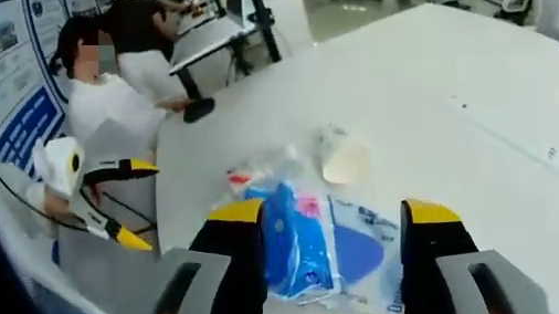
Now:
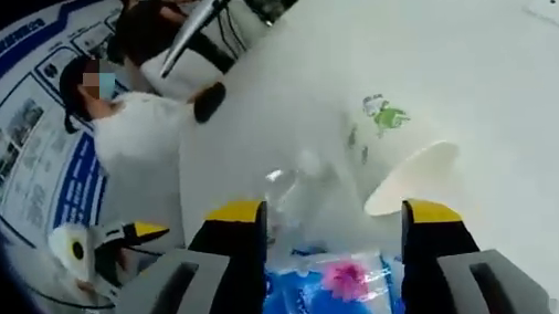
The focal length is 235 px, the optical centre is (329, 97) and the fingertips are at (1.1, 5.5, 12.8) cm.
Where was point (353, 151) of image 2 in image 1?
[321, 144]
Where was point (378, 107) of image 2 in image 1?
[336, 129]
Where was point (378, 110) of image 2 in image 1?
[334, 130]
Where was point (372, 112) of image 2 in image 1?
[333, 129]
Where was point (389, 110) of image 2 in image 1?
[339, 131]
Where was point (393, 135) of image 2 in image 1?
[341, 139]
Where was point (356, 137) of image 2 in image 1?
[324, 139]
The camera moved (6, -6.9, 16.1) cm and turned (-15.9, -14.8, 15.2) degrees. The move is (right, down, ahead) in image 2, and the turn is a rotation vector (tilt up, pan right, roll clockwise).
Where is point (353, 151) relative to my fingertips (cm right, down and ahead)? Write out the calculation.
Match in image 1: (321, 144)
Lens distortion: small
With the camera's turn undone = (321, 144) rotated by (15.9, 14.8, -15.2) degrees = (386, 71)
Parallax in y = 71 − 151 = -80 px
Pixels from centre = 71 − 97 = -26 px
Depth = (focal length × move down − pixels from centre × move ahead) / parallax = (235 × (-6.9) − (-26) × 16.1) / (-80) = (-1621.5 − (-418.6)) / (-80) = -1202.9 / (-80) = 15.0 cm
Right of the camera ≈ 1.6 cm
Down from the camera ≈ 3.6 cm
Offset = (right, down, depth) − fingertips = (1.6, 3.6, 15.0) − (1.1, 5.5, 12.8) = (0.5, -1.9, 2.2) cm
Between the fingers? no
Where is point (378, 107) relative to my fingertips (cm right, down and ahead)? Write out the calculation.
Match in image 1: (336, 129)
Lens distortion: small
With the camera's turn undone = (336, 129) rotated by (15.9, 14.8, -15.2) degrees = (398, 52)
Parallax in y = 52 − 107 = -55 px
Pixels from centre = 52 − 97 = -45 px
Depth = (focal length × move down − pixels from centre × move ahead) / parallax = (235 × (-6.9) − (-45) × 16.1) / (-55) = (-1621.5 − (-724.5)) / (-55) = -897 / (-55) = 16.3 cm
Right of the camera = (x − centre x) × depth / focal length = (378 − 329) × 16.3 / 235 = 3.4 cm
Down from the camera = (y − centre y) × depth / focal length = (107 − 97) × 16.3 / 235 = 0.7 cm
Offset = (right, down, depth) − fingertips = (3.4, 0.7, 16.3) − (1.1, 5.5, 12.8) = (2.3, -4.8, 3.5) cm
Between the fingers? no
